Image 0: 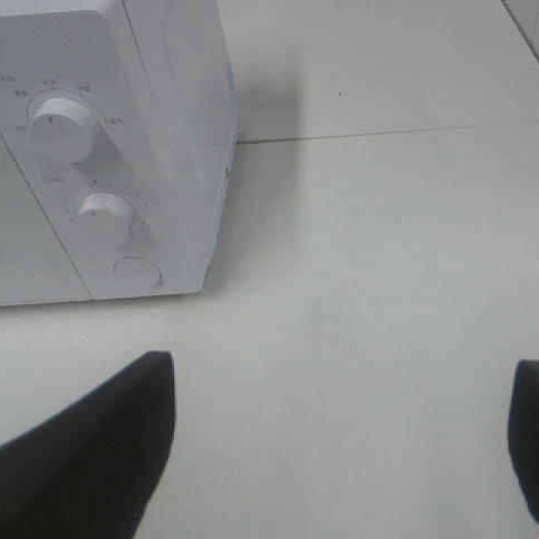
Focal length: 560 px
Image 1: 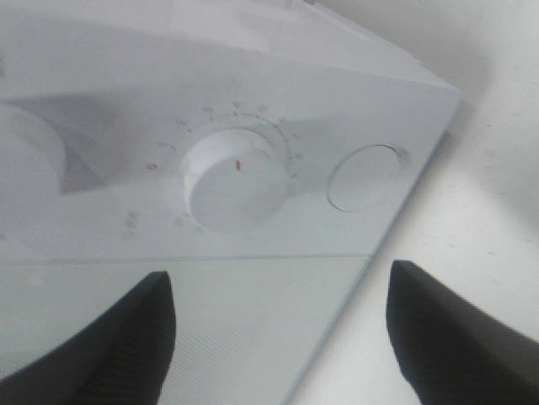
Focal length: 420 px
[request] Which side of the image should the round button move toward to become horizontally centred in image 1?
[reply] left
